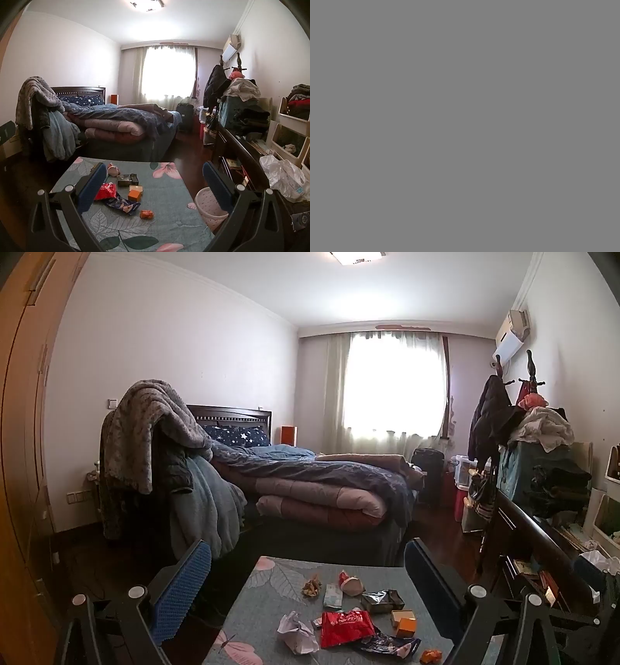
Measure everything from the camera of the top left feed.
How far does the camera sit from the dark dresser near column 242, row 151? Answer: Roughly 59.1 cm from the viewpoint.
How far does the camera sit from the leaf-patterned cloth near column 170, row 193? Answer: Roughly 41.1 cm from the viewpoint.
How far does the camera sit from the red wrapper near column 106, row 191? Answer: Roughly 34.9 cm from the viewpoint.
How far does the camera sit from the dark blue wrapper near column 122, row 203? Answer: Roughly 32.9 cm from the viewpoint.
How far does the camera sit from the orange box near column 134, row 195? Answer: Roughly 35.5 cm from the viewpoint.
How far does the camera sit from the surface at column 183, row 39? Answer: Roughly 254.1 cm from the viewpoint.
